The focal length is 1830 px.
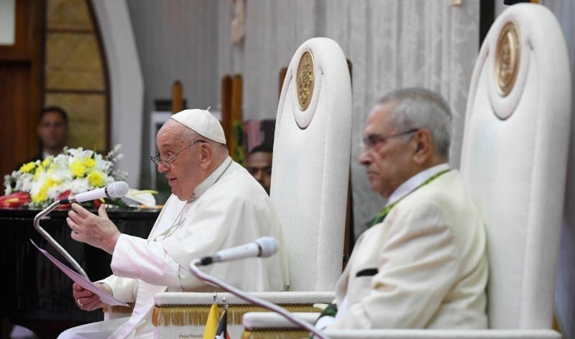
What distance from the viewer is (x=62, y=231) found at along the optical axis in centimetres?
923

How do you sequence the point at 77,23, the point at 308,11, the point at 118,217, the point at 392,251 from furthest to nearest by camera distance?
the point at 77,23 > the point at 308,11 > the point at 118,217 > the point at 392,251

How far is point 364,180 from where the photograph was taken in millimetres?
12570

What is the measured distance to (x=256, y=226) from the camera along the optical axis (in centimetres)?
708

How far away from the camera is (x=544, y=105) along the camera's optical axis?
4.63m

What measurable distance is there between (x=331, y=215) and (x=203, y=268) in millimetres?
519

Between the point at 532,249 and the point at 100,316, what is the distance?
5.17 meters

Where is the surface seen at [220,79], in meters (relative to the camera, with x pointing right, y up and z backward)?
(-0.90, 1.21, -24.50)

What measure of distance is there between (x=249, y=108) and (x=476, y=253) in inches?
648

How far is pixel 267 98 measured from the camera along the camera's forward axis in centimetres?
1920

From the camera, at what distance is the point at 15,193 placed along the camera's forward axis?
10039 mm

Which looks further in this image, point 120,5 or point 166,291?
point 120,5

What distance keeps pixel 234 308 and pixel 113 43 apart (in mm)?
16871

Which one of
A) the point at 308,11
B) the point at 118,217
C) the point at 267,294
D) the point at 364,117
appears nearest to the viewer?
the point at 267,294

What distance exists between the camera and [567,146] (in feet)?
15.3

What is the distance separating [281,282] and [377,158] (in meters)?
2.31

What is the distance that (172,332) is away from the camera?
643cm

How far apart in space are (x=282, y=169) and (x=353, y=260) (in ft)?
8.97

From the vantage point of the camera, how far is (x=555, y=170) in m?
4.61

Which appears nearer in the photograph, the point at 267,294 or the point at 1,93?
the point at 267,294

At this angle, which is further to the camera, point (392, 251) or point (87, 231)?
point (87, 231)

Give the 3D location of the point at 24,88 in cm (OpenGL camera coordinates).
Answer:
(-333, 102, -2314)

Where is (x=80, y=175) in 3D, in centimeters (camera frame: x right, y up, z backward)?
(-109, -3, -962)
